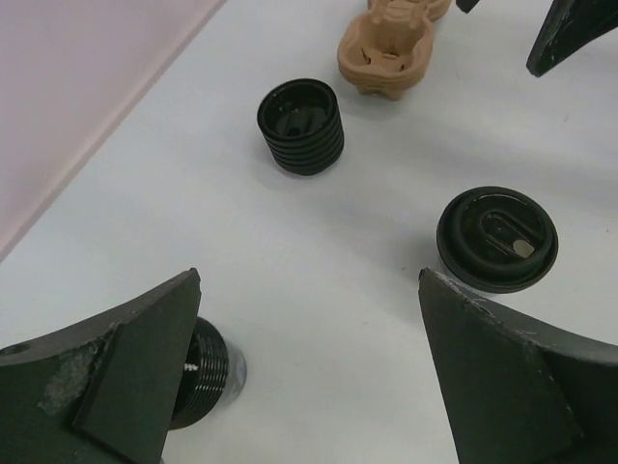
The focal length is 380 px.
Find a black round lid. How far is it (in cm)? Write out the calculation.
Position in the image: (496, 236)
Opposite edges: (497, 188), (497, 292)
Apparent span = 292 - 188 = 104 px
True span ~ 8.3 cm
Distance = focal length * true span / apparent span = 380 * 8.3 / 104 = 30.3 cm
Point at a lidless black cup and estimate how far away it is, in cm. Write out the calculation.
Position in the image: (299, 118)
Opposite edges: (284, 83), (324, 169)
Apparent span = sqrt((324 - 284)**2 + (169 - 83)**2) = 95 px
True span ~ 10.6 cm
Distance = focal length * true span / apparent span = 380 * 10.6 / 95 = 42.4 cm
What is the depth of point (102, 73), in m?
0.519
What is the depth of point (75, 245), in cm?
47.9
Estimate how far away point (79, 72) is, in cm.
49.3
